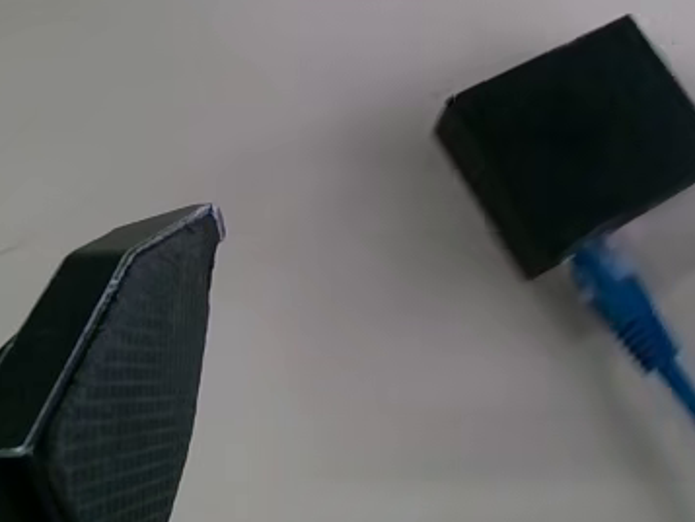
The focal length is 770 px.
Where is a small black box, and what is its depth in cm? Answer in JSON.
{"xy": [571, 143], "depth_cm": 18.3}
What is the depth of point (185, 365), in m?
0.085
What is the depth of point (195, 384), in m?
0.089
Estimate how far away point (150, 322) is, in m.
0.077
